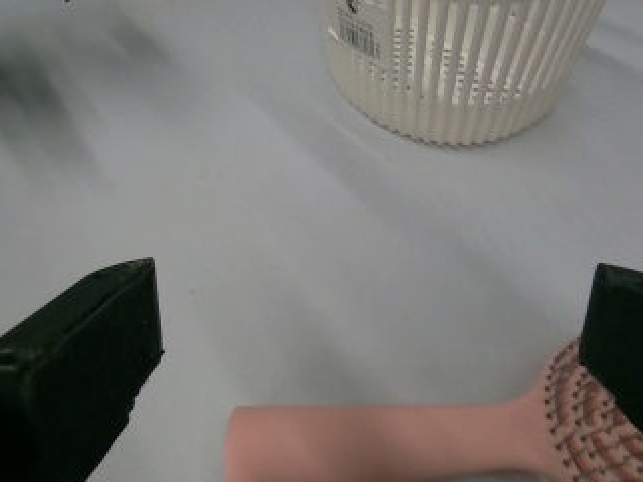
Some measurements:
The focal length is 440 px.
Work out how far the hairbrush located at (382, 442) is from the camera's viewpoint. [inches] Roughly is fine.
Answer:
6 in.
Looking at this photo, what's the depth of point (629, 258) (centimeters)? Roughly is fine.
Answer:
20 cm.
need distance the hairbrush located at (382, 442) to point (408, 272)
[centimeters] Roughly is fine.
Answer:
8 cm.
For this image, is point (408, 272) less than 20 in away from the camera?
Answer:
Yes.
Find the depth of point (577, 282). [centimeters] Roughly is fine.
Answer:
19 cm.
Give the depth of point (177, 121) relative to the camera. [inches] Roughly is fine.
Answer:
11 in.
